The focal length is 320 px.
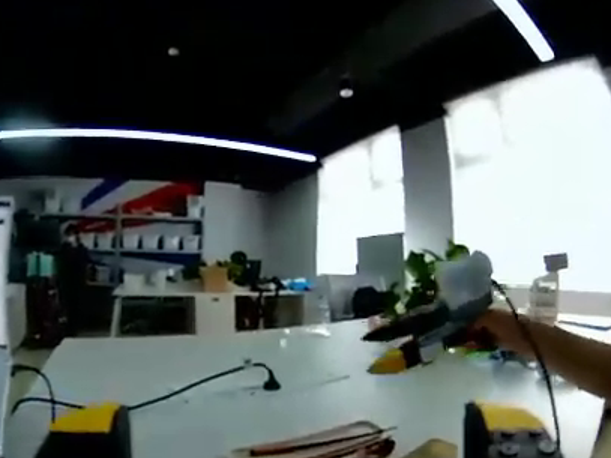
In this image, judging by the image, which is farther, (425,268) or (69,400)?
(425,268)

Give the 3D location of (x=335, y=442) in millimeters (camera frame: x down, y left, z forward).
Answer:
(311, -47, 383)

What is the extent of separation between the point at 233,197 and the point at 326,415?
208.93 inches

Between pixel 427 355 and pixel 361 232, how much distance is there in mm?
3582

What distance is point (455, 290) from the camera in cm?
34.3

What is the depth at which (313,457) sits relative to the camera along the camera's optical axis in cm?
34.0

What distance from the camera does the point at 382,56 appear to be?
2539 millimetres

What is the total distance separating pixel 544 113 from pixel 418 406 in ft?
8.605

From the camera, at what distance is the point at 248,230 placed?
556.4 cm

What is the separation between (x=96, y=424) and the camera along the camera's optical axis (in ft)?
0.217

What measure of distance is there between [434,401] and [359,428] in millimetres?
191

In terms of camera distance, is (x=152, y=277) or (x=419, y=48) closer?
(x=419, y=48)

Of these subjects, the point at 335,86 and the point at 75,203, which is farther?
the point at 75,203

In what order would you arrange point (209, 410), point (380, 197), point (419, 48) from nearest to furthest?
point (209, 410) → point (419, 48) → point (380, 197)

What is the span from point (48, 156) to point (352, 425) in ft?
18.849

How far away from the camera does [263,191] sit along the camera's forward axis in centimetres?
591.0

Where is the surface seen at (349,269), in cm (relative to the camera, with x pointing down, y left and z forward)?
(52.1, -56.7, 403.1)

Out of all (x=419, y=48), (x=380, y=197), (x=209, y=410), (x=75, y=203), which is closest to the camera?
(x=209, y=410)

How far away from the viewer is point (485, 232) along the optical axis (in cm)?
243.5

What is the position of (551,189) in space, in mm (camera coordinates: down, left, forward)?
(-377, -1923, 1890)

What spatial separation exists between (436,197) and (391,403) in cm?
268.5

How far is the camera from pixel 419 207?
3050 millimetres

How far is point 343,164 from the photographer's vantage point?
14.128ft
